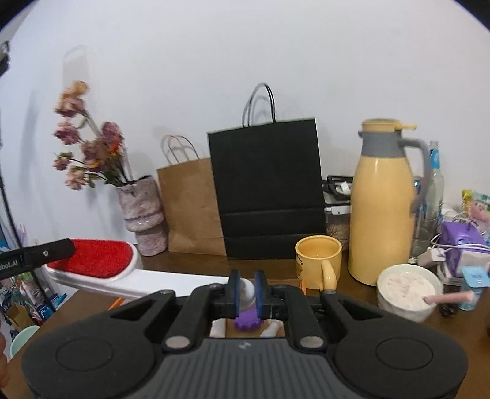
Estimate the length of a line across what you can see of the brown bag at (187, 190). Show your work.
Actual span: about 34.8 cm
Edge pixels: (180, 136), (197, 253)
Span in the image = sqrt((197 - 180)^2 + (253 - 136)^2) = 118 px
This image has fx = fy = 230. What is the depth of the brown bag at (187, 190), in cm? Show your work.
Depth = focal length * actual span / span in the image = 230 * 34.8 / 118 = 67.8 cm
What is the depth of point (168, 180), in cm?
63.7
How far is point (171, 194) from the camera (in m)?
0.65
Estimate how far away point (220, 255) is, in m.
0.62
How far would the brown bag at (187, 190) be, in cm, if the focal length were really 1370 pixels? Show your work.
Depth = focal length * actual span / span in the image = 1370 * 34.8 / 118 = 404.0 cm
